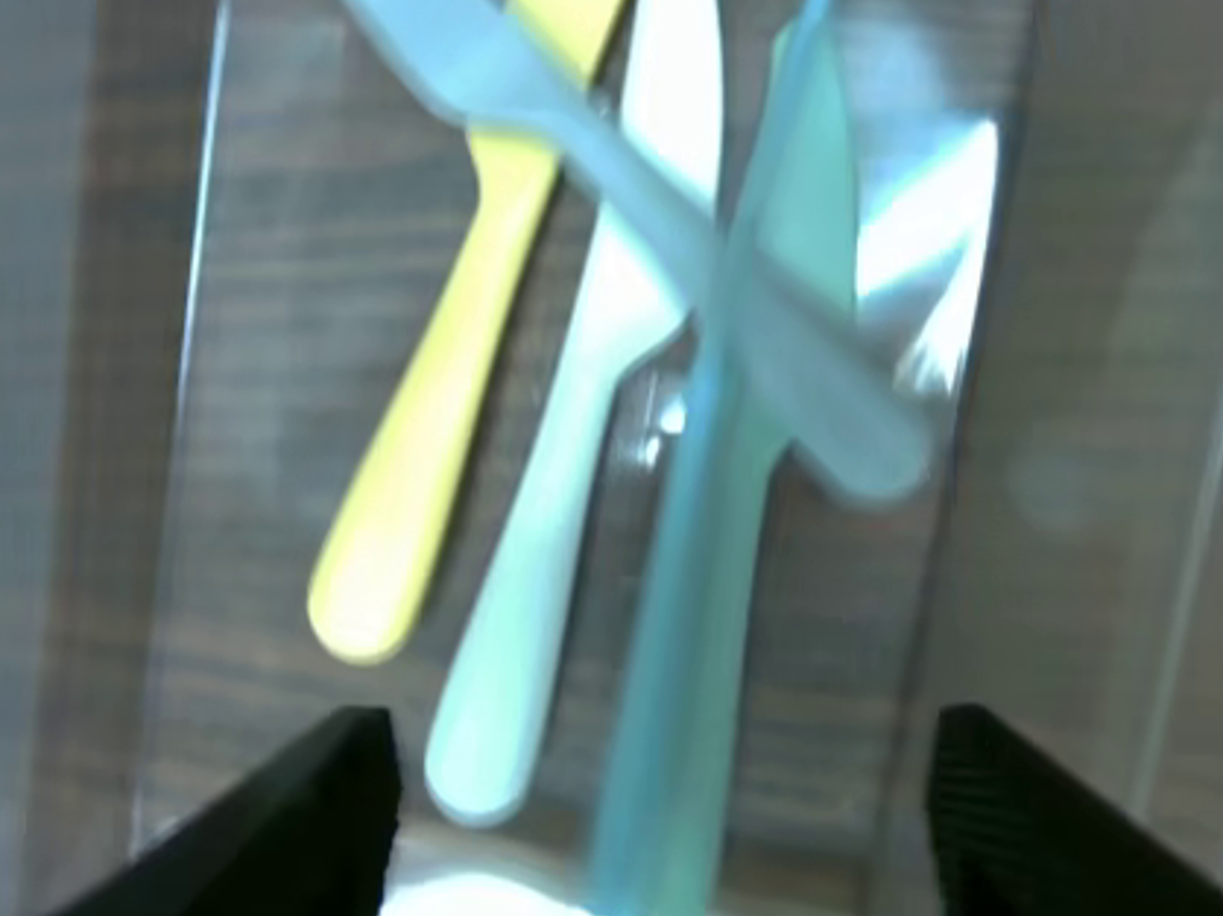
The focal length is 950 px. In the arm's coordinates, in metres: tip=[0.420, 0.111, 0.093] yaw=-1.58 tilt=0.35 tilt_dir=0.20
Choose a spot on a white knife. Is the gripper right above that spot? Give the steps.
White knife: pixel (630, 311)
Spot straight below the gripper: (688, 528)
Offset right in the image ≈ -0.011 m
Offset up in the image ≈ 0.044 m
Image right, in the arm's axes = (cos(yaw), sin(yaw)) = (cos(-1.58), sin(-1.58)) = (-0.009, -1.000)
Image up, in the arm's axes = (-sin(yaw), cos(yaw)) = (1.000, -0.009)
Move = offset right × image right + offset up × image up = -0.011 × (-0.009, -1.000) + 0.044 × (1.000, -0.009) = (0.044, 0.011) m
New position = tip + move = (0.420, 0.111) + (0.044, 0.011) = (0.464, 0.122) m
Length of the move = √(0.044² + 0.011²) = 0.045 m
Lined up (within 0.02 m)? 0.045 ≥ 0.02, so no
